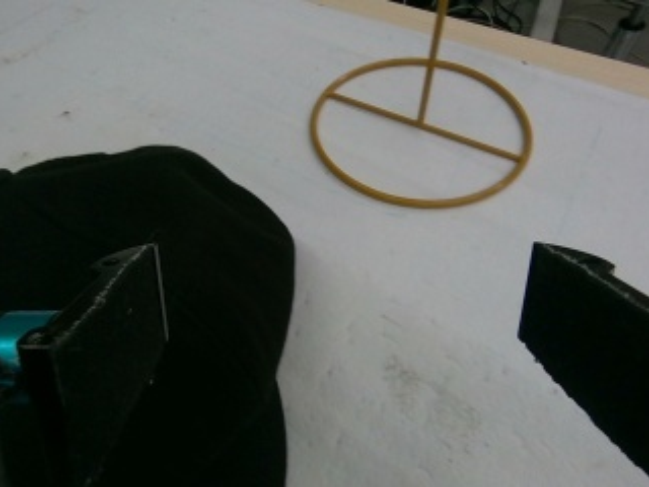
Question: I need the actual distance from the point at 439,191 to the point at 299,433, not the on-screen one.
a) 17 cm
b) 173 cm
c) 37 cm
d) 80 cm
Answer: a)

Question: Would you say the point at 643,431 is behind the point at 443,254, depth-wise, from the camera's view?
a) Yes
b) No
Answer: b)

Question: how far between the point at 443,254 and the point at 114,408
a) 22 cm
b) 31 cm
c) 15 cm
Answer: a)

Question: Please report the distance between the lens and the point at 439,191.
a) 54 cm
b) 184 cm
c) 100 cm
d) 29 cm
Answer: d)

Question: Let me know the depth of the point at 299,433.
a) 4 cm
b) 10 cm
c) 21 cm
d) 2 cm
Answer: c)

Question: closest to cam between the point at 359,80 and the point at 593,439?
a) the point at 593,439
b) the point at 359,80
Answer: a)

Question: Looking at this photo, what's the depth of the point at 114,408?
a) 4 cm
b) 2 cm
c) 15 cm
d) 7 cm
Answer: d)

Question: dist the point at 643,431 to the point at 359,80?
a) 33 cm
b) 91 cm
c) 55 cm
Answer: a)

